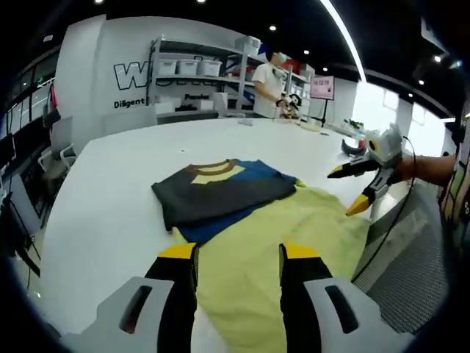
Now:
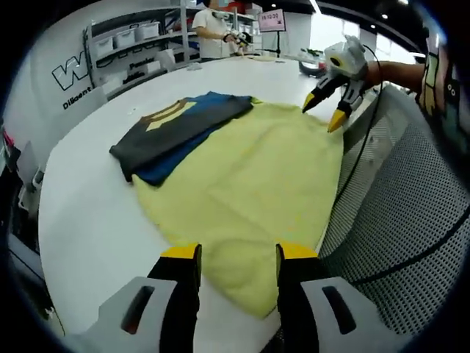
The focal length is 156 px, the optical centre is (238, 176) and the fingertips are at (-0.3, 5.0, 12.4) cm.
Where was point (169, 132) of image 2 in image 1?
[215, 196]
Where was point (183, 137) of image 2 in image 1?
[228, 207]
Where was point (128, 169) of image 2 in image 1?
[171, 221]
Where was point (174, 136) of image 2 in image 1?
[219, 202]
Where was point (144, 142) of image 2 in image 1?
[189, 195]
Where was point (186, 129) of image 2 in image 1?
[232, 198]
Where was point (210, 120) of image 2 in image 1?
[256, 196]
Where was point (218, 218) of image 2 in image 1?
[246, 294]
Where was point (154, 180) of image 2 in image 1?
[194, 241]
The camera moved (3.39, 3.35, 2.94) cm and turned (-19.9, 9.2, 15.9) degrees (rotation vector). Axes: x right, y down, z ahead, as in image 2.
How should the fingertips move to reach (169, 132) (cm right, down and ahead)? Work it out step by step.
Match in image 1: (215, 196)
Lens distortion: too large to triangulate
Depth by eye ≈ 26.6 cm
Right of the camera ≈ -13.1 cm
Down from the camera ≈ -8.2 cm
From the fingertips = (right, down, depth) - fingertips = (-13.1, -8.2, 26.6) - (-0.3, 5.0, 12.4) = (-12.8, -13.2, 14.2) cm
Between the fingers? no
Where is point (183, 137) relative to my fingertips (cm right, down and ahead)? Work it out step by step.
Match in image 1: (228, 207)
Lens distortion: too large to triangulate
Depth by eye ≈ 24.9 cm
Right of the camera ≈ -9.4 cm
Down from the camera ≈ -6.7 cm
From the fingertips = (right, down, depth) - fingertips = (-9.4, -6.7, 24.9) - (-0.3, 5.0, 12.4) = (-9.1, -11.7, 12.5) cm
Between the fingers? no
